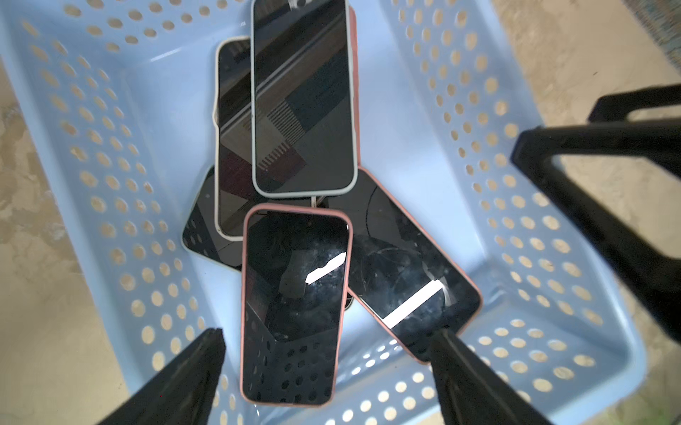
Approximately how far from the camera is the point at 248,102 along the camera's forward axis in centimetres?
17.8

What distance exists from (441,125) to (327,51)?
0.109m

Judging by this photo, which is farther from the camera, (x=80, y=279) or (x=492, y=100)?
(x=80, y=279)

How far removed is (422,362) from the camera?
7.31 inches

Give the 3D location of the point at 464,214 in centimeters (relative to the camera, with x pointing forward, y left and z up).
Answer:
(20.7, -11.7, -0.6)

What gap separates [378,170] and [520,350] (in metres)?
0.157

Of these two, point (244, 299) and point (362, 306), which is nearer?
point (244, 299)

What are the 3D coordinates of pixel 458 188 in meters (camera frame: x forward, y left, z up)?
(0.207, -0.112, 0.015)

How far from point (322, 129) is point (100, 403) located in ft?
0.842

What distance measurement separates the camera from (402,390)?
176 millimetres

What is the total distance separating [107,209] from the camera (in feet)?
0.433

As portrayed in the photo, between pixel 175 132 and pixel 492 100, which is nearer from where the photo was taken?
pixel 492 100

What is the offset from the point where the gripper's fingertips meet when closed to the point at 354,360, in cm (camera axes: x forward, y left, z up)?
(10.0, -1.9, -6.8)

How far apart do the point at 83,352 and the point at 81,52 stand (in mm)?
203

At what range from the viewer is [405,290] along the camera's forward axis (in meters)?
0.187

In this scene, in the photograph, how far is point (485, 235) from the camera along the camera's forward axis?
0.198m

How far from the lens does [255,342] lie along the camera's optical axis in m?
0.173

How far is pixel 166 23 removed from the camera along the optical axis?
16.6cm

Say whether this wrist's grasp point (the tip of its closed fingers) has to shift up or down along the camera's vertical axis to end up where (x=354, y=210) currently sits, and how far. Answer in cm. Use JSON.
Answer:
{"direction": "up", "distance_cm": 4.8}

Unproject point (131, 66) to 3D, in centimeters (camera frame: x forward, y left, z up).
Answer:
(18.1, 15.1, 10.0)

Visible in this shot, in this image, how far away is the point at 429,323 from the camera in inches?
7.34

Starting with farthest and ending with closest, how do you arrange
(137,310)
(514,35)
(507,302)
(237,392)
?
(514,35) → (507,302) → (237,392) → (137,310)

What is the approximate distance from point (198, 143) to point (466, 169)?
0.217 metres

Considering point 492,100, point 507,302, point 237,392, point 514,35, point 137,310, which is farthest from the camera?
point 514,35

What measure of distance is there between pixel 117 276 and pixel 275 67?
153mm

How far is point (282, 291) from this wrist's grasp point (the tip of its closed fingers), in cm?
8.2

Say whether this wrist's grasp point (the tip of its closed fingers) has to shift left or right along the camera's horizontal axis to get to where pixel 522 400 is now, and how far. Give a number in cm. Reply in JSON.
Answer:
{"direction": "right", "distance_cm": 5.1}
